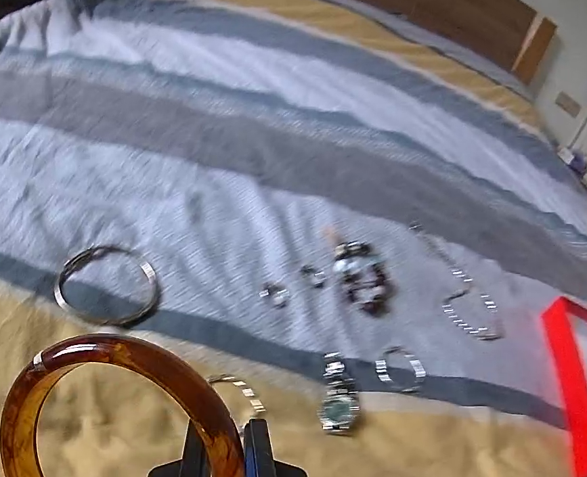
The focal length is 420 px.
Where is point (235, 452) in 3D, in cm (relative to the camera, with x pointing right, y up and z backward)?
(-1.4, -5.3, -9.4)

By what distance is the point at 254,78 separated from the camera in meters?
0.665

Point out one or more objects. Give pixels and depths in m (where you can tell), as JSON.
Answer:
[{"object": "watch", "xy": [340, 398], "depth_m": 0.261}, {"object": "link bracelet", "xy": [401, 371]}, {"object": "silver bangle", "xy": [110, 286]}, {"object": "amber bangle", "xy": [82, 357]}]

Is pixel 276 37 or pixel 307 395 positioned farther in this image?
pixel 276 37

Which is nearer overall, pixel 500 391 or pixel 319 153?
pixel 500 391

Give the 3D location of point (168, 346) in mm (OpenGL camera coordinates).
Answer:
(-77, -66, -243)

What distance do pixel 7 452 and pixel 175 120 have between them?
43.8cm

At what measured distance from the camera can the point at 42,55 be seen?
0.541 meters

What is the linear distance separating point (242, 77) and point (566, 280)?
1.925 ft

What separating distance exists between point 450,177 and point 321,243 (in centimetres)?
33.7

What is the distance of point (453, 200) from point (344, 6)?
3.577ft

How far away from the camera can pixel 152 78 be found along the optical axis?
1.822 feet

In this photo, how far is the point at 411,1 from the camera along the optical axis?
154.4 cm

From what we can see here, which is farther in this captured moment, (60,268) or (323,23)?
(323,23)

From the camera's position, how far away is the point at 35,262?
0.819 ft

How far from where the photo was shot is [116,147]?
0.389 meters

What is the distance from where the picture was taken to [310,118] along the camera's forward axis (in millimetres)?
591

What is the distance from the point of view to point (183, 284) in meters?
0.286
